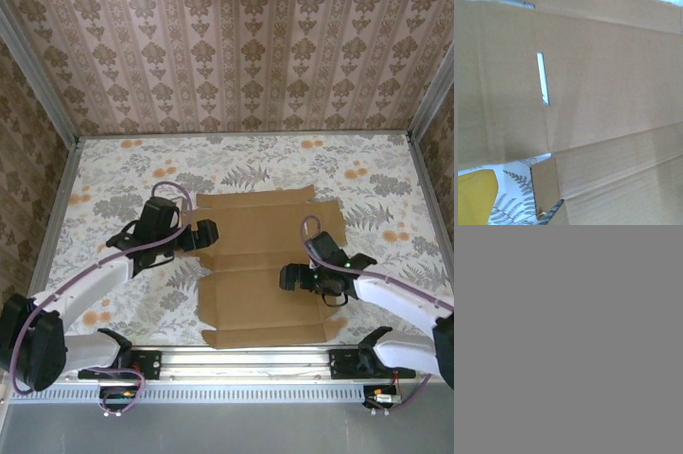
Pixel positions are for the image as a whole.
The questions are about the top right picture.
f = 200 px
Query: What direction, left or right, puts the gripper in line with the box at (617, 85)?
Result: right
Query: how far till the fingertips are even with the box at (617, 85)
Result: approx. 18.0 cm
